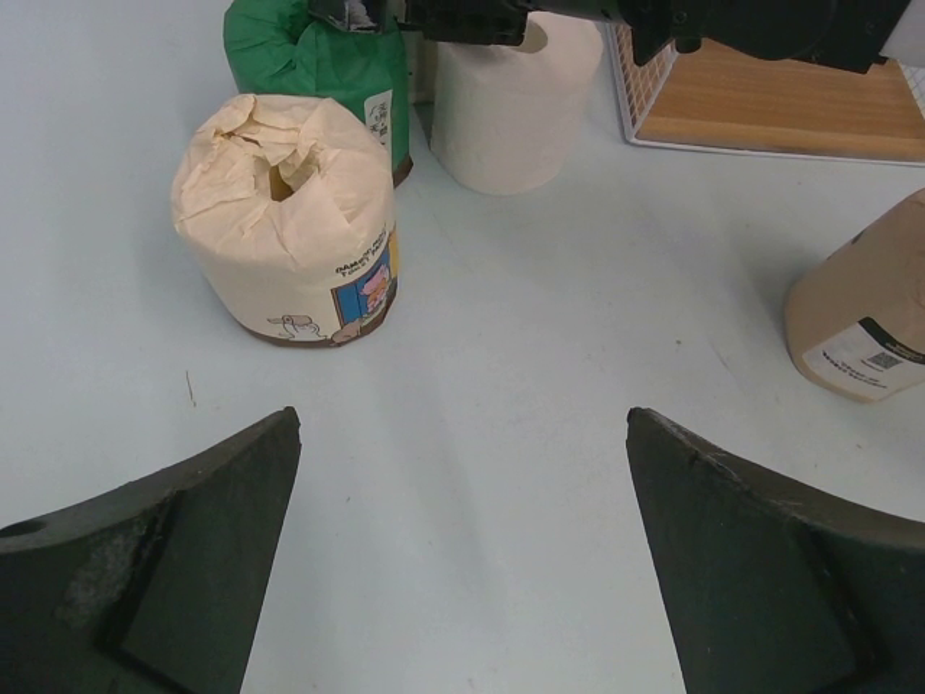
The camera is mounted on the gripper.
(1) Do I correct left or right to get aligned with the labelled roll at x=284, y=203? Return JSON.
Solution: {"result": "left"}
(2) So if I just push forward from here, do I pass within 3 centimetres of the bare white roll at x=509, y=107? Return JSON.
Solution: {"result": false}
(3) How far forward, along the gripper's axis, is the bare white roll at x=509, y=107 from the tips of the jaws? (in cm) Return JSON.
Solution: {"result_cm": 27.2}
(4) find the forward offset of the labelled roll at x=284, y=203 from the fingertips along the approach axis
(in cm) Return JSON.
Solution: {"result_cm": 15.1}
